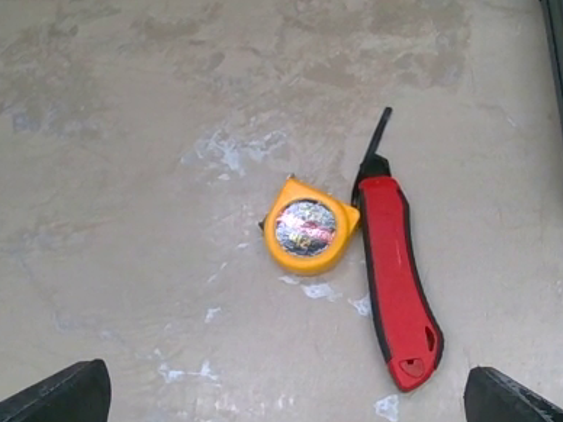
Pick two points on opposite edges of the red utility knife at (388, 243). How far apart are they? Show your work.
Actual size ≈ 16.5 cm
Endpoints: (367, 149), (420, 382)
Size in the image = √((420 - 367)² + (382 - 149)²) = 239 px
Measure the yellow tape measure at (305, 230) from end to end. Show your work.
Actual size ≈ 5.6 cm
Endpoints: (286, 270), (324, 195)
Size in the image = √((324 - 286)² + (270 - 195)²) = 84 px
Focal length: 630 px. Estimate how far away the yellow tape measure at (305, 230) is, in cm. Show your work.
Distance = focal length · actual size / size in the image = 630 · 5.6 / 84 = 42.0 cm
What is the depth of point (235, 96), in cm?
46.3
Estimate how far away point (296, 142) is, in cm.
45.0
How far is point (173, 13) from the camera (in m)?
0.483
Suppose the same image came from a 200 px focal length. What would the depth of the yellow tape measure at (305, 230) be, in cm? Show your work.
Distance = focal length · actual size / size in the image = 200 · 5.6 / 84 = 13.3 cm
